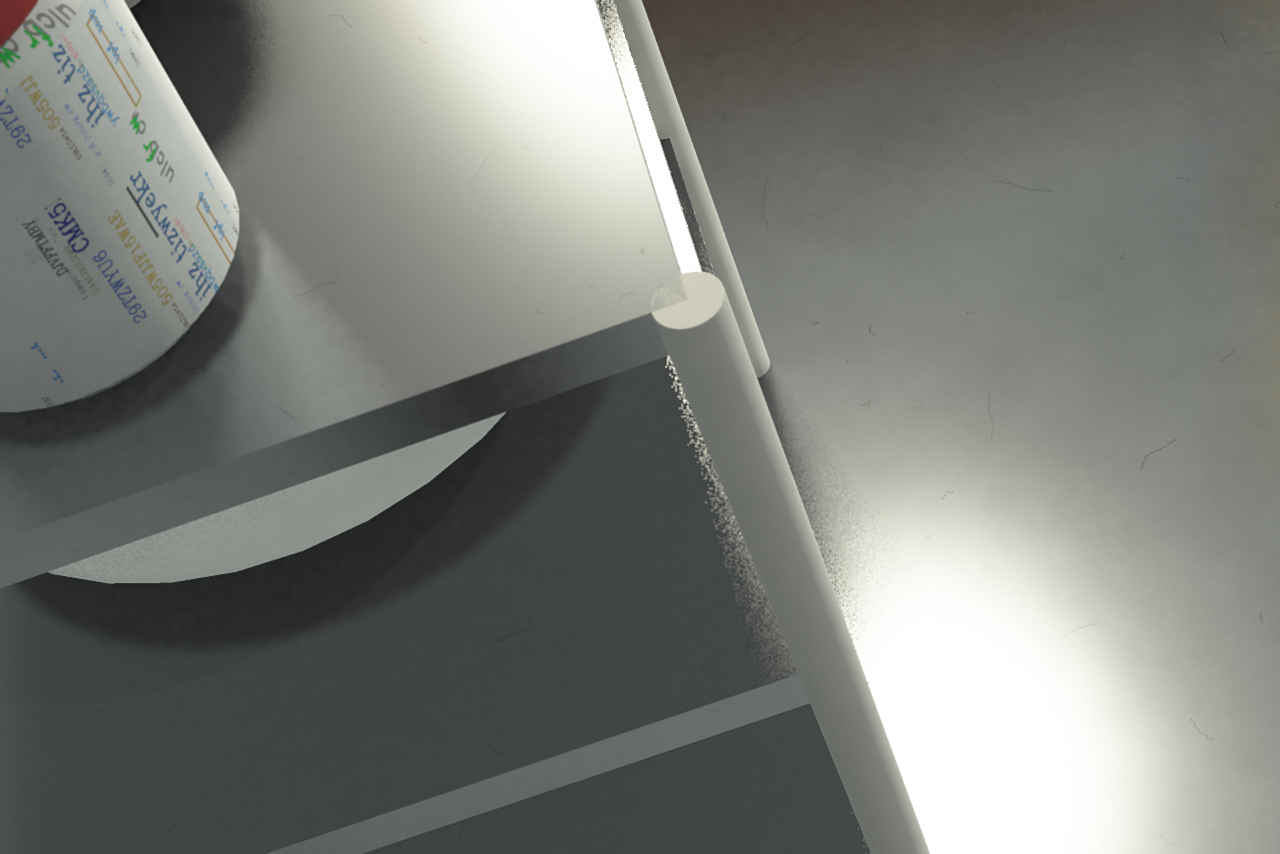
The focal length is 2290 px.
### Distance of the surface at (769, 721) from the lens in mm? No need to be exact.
Approx. 717mm

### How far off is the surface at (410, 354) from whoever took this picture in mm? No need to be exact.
Approx. 471mm

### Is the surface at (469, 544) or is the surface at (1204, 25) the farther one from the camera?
The surface at (1204, 25)

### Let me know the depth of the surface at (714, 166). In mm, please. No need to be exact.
Approx. 1100mm

